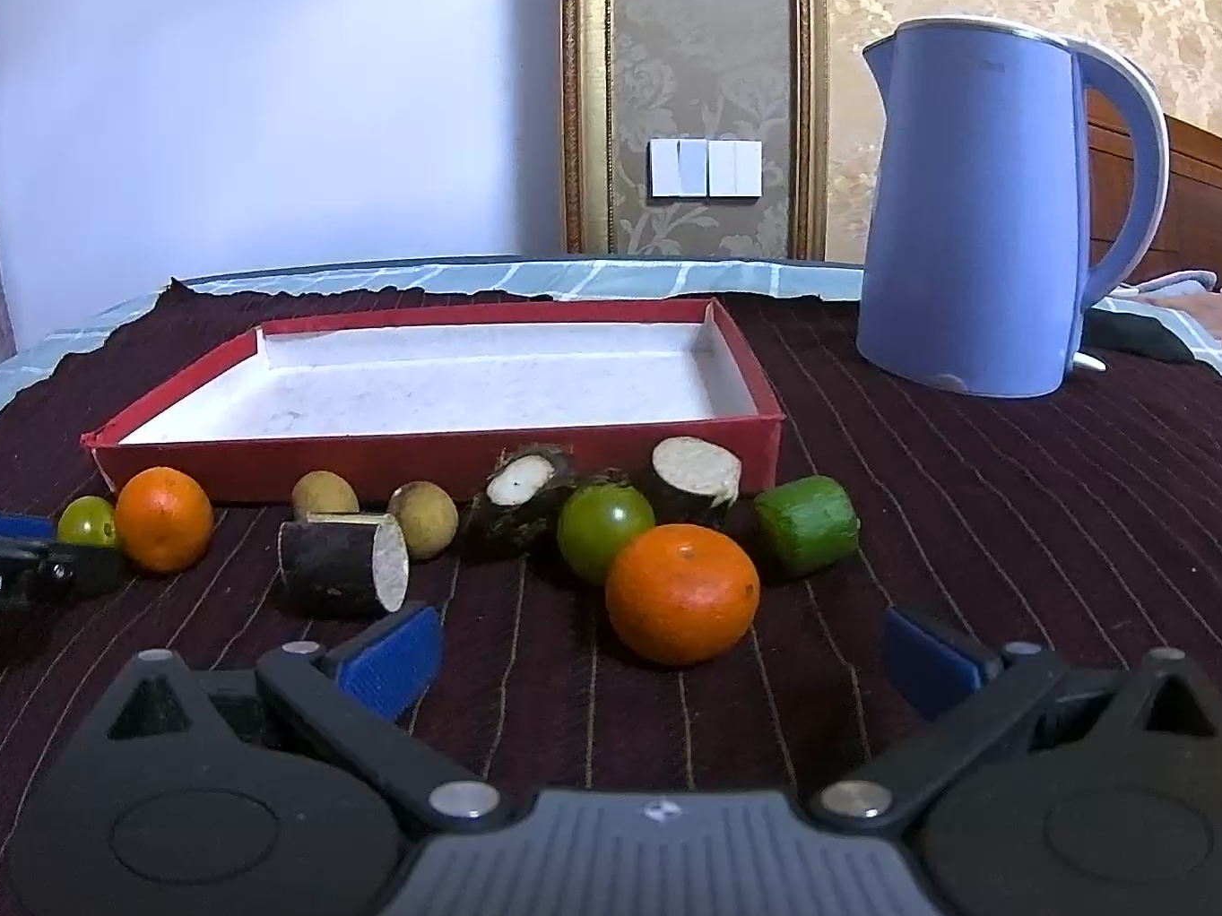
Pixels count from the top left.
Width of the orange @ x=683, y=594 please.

About 1.7 inches

